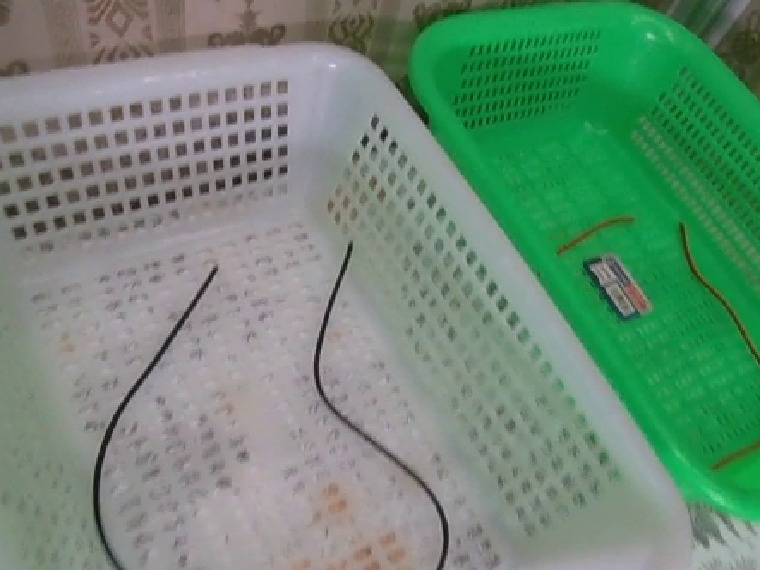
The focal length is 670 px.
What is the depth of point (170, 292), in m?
0.397
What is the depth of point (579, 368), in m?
0.326
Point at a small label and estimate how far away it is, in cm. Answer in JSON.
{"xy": [613, 284], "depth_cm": 49.7}
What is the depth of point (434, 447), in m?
0.395
